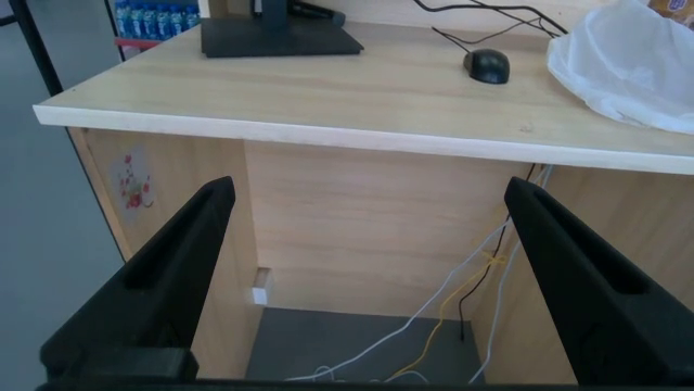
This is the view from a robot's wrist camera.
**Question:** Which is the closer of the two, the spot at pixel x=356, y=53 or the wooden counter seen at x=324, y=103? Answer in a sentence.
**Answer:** Measured from the camera, the closer of the spot at pixel x=356, y=53 and the wooden counter seen at x=324, y=103 is the wooden counter seen at x=324, y=103.

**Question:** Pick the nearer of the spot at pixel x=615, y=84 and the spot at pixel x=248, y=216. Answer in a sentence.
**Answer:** Of the spot at pixel x=615, y=84 and the spot at pixel x=248, y=216, the shallower in depth is the spot at pixel x=615, y=84.

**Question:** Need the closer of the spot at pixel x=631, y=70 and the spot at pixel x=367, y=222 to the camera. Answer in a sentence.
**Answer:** Of the spot at pixel x=631, y=70 and the spot at pixel x=367, y=222, the lower depth value goes to the spot at pixel x=631, y=70.

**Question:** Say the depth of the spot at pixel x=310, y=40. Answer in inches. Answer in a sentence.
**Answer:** Relative to the camera, the spot at pixel x=310, y=40 sits at a depth of 21in.

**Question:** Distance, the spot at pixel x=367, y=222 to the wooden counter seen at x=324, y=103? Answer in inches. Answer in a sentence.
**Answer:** distance from the spot at pixel x=367, y=222 to the wooden counter seen at x=324, y=103 is roughly 26in

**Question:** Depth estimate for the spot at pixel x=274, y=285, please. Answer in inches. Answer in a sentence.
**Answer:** The camera sees the spot at pixel x=274, y=285 at a depth of 48in.

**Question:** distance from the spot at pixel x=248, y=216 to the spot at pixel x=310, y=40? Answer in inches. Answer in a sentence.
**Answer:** The segment joining the spot at pixel x=248, y=216 and the spot at pixel x=310, y=40 has a length of 23in.

